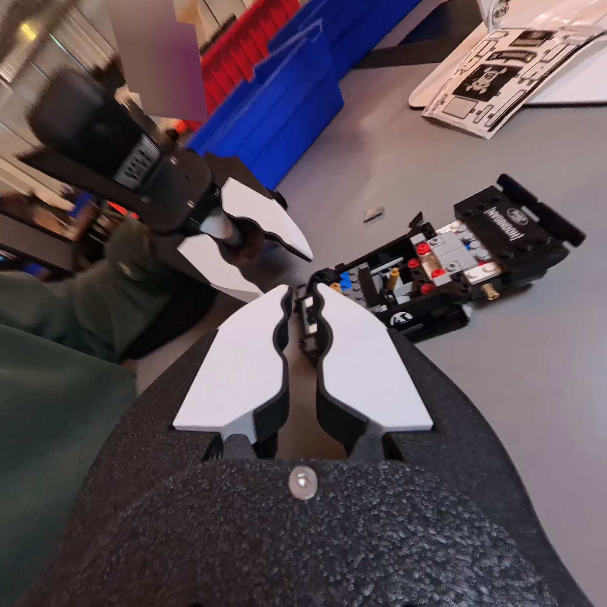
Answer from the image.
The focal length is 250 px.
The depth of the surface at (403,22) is 458mm.
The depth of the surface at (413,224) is 210mm.
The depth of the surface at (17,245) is 570mm.
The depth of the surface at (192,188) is 205mm.
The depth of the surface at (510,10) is 278mm.
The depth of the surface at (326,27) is 427mm.
